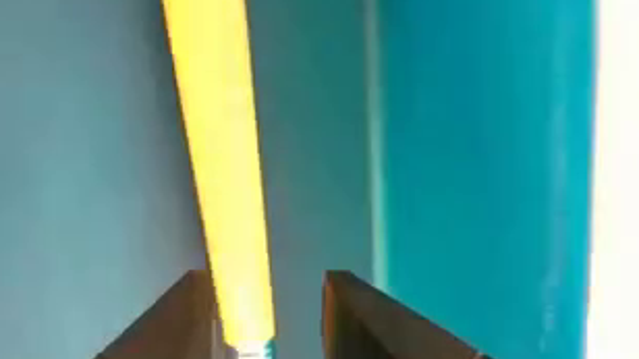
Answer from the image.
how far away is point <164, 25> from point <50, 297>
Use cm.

7.2 cm

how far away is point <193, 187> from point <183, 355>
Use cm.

9.9 cm

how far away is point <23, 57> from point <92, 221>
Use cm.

4.2 cm

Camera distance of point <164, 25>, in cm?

16.1 cm

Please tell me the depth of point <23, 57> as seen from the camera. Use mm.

148 mm

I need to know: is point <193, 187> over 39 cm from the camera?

No

